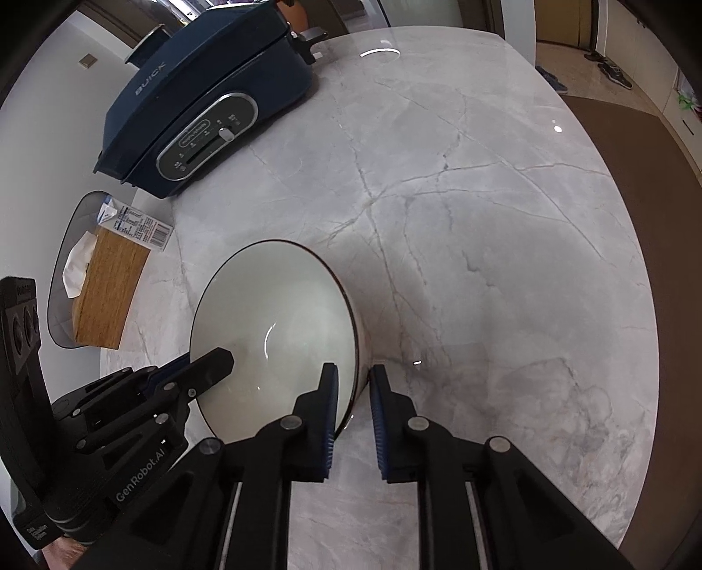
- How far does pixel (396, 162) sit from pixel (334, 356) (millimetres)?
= 153
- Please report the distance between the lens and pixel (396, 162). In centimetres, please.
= 19.0
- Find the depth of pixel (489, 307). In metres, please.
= 0.144
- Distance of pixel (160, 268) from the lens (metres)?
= 0.291
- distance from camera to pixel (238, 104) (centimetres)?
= 21.3
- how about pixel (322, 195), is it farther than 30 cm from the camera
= no
